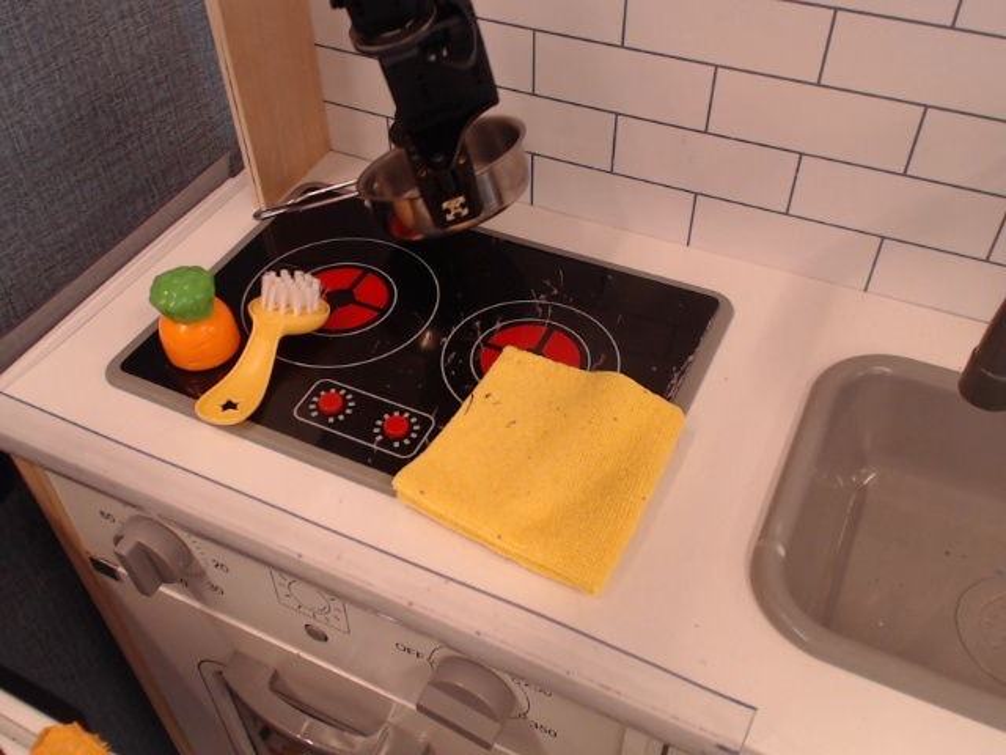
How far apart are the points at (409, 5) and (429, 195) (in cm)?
9.4
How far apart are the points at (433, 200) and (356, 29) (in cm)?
9.1
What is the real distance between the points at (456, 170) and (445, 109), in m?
0.031
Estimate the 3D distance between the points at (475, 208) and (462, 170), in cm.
2.8
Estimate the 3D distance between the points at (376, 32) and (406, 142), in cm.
7.1
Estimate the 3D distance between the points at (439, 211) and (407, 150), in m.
0.034
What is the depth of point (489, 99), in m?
0.446
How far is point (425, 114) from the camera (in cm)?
44.2
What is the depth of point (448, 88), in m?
0.436
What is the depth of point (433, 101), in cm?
43.9
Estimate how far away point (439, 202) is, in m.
0.483
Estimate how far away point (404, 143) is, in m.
0.476
